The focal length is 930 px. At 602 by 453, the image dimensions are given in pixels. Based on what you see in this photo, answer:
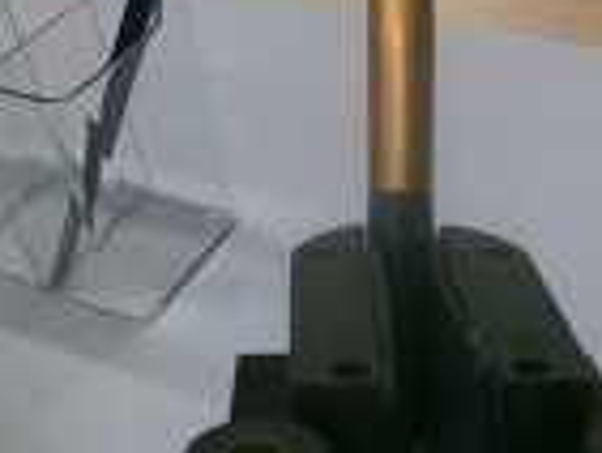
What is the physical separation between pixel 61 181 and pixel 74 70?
46 mm

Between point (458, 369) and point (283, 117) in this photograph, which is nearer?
point (458, 369)

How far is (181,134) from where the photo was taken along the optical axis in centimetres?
28.8

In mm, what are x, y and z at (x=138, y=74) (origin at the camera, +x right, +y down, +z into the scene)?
(-45, -43, 263)

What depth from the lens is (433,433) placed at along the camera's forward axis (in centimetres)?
9.0

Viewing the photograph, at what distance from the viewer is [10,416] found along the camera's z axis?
0.900 feet

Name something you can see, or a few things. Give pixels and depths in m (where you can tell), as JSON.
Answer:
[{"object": "brush", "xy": [399, 14], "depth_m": 0.088}, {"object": "clear organizer", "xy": [2, 113]}]

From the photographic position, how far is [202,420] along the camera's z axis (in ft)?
0.86

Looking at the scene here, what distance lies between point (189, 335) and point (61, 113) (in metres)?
0.08

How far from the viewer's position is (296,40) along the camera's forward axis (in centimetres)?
42.0

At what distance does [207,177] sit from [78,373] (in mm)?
75

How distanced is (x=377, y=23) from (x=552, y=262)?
21.7 cm

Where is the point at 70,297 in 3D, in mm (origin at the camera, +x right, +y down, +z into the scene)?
(-76, 23, 307)

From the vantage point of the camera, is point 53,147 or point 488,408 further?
point 53,147

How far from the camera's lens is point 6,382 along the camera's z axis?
286 millimetres

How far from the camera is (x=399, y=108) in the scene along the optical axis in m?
0.09

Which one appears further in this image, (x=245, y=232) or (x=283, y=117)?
(x=283, y=117)

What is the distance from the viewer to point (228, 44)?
0.42 m
